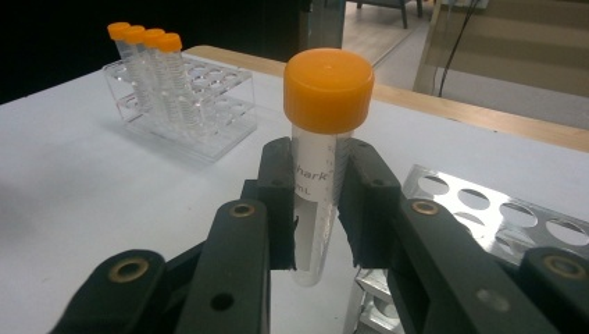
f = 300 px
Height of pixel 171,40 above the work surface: 4.7 inches.
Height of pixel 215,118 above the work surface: 1.4 inches.
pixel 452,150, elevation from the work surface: 0.0 inches.
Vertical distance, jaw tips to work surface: 5.0 inches.
